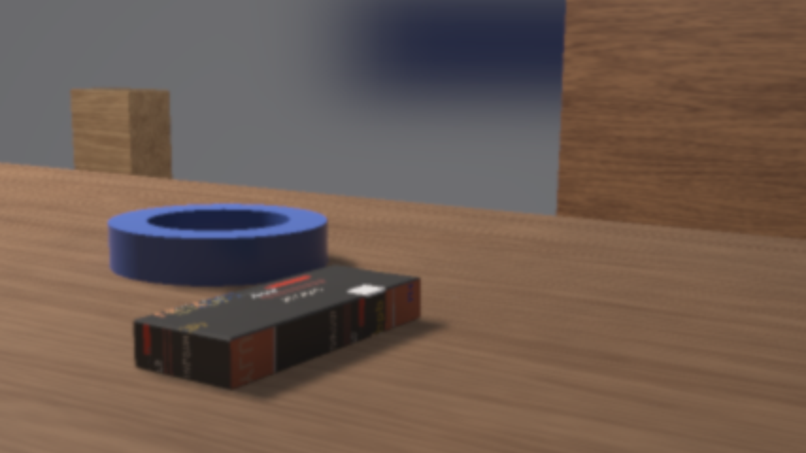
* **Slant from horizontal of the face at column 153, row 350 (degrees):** 90 degrees
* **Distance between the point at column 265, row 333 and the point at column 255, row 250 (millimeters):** 154 millimetres
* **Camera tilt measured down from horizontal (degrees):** 9 degrees
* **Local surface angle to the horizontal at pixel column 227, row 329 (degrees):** 1 degree
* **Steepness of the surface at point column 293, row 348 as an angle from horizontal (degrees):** 90 degrees
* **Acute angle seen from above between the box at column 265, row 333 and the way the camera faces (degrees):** 32 degrees
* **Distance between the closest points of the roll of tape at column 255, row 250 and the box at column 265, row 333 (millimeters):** 55 millimetres
